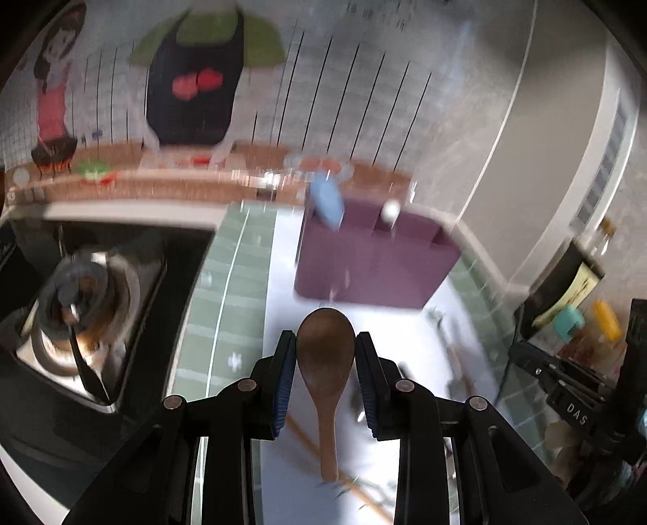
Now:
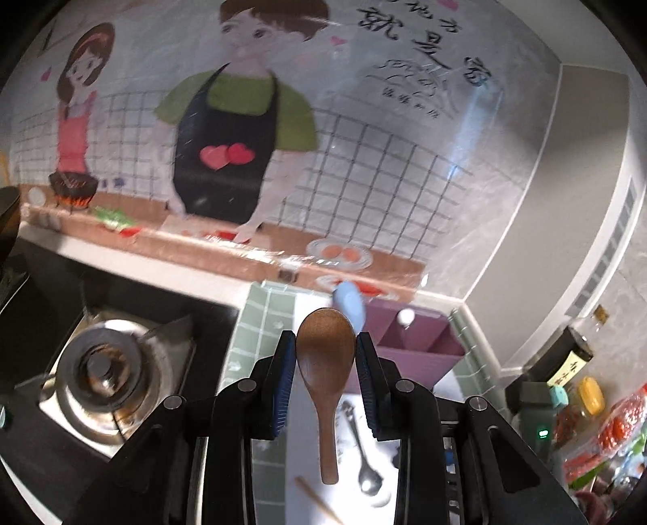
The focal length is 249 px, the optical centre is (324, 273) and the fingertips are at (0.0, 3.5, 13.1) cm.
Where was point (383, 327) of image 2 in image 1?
[367, 227]
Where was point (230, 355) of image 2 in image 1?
[203, 270]
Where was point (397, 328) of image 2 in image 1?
[382, 225]
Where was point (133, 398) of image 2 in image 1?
[98, 320]
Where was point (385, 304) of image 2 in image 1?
[367, 199]
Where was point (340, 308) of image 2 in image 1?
[315, 204]
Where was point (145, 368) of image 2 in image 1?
[113, 290]
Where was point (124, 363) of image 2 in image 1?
[93, 289]
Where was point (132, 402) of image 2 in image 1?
[97, 324]
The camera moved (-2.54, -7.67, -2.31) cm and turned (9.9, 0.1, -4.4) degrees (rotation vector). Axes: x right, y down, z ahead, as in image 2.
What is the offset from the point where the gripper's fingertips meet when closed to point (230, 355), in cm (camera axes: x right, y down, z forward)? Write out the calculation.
Same point in image 1: (203, 270)
Lens distortion: too large to triangulate
Depth by eye ≈ 29.9 cm
Right of the camera ≈ -12.4 cm
Down from the camera ≈ 10.9 cm
Offset = (right, down, depth) − fingertips = (-12.4, 10.9, 29.9) − (0.0, 3.5, 13.1) = (-12.4, 7.4, 16.8) cm
Between the fingers? no
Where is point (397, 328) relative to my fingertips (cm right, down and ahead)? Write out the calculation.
Same point in image 1: (382, 225)
Lens distortion: too large to triangulate
Depth by eye ≈ 32.4 cm
Right of the camera ≈ 10.0 cm
Down from the camera ≈ 7.6 cm
Offset = (right, down, depth) − fingertips = (10.0, 7.6, 32.4) − (0.0, 3.5, 13.1) = (10.0, 4.1, 19.3) cm
Between the fingers? no
